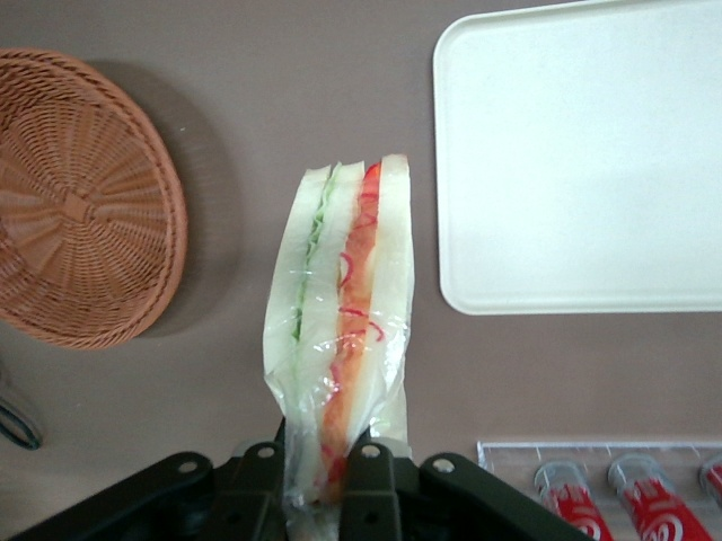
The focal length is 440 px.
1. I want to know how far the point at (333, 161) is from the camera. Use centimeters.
42.8 centimeters
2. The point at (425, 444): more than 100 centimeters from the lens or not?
no
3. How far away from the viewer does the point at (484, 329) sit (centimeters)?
44.8 centimeters
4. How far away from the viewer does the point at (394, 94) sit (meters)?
0.402 meters
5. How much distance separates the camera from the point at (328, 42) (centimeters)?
40.0 centimeters
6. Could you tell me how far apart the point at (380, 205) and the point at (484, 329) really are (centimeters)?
30.7 centimeters
